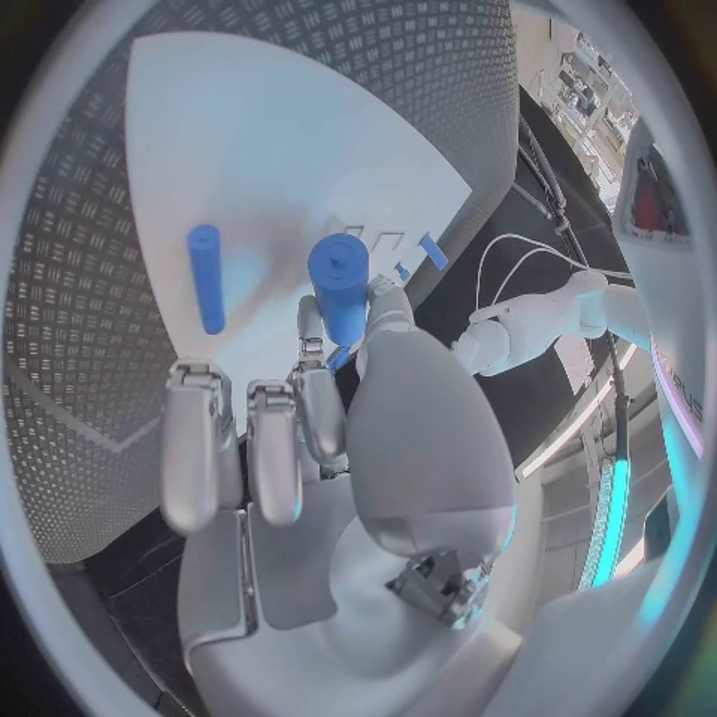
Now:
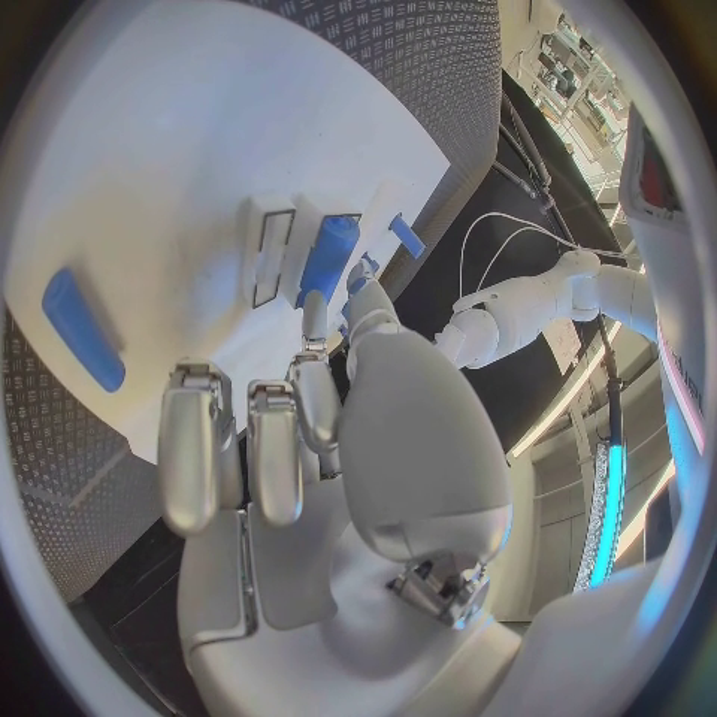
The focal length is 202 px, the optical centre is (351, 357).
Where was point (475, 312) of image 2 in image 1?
[489, 324]
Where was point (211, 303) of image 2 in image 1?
[289, 285]
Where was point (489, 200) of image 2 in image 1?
[507, 220]
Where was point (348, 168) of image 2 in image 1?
[395, 196]
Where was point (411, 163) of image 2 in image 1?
[439, 191]
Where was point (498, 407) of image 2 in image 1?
[510, 422]
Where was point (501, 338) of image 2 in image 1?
[511, 349]
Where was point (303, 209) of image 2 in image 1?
[366, 226]
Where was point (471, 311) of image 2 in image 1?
[485, 322]
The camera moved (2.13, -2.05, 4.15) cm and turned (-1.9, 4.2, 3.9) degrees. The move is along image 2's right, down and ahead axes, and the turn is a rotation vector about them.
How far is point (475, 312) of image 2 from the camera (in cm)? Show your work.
Same point in image 1: (489, 324)
Lens distortion: too large to triangulate
Depth by eye ≈ 31.6 cm
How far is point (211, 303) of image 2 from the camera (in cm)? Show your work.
Same point in image 1: (289, 285)
Lens distortion: too large to triangulate
Depth by eye ≈ 10.1 cm
